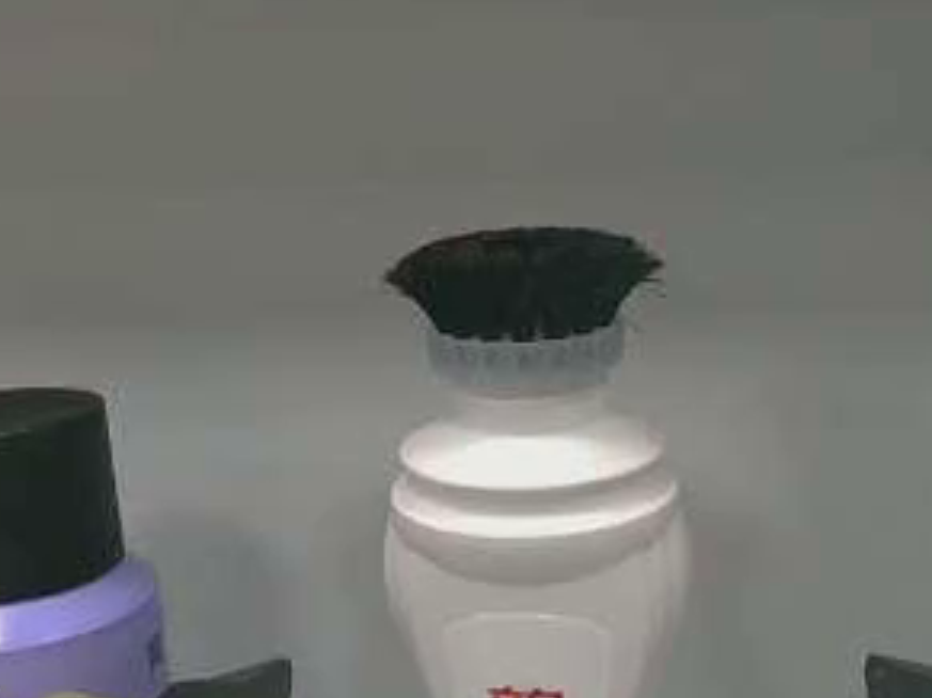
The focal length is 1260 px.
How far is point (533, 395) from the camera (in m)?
0.163
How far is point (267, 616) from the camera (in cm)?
25.8
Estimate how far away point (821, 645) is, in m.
0.249
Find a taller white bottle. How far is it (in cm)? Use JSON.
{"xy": [536, 545], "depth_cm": 16.1}
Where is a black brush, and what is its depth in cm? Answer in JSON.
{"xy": [501, 283], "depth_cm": 15.8}
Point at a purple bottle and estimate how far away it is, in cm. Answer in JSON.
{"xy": [24, 619], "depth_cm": 19.0}
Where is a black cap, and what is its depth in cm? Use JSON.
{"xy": [4, 504], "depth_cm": 18.9}
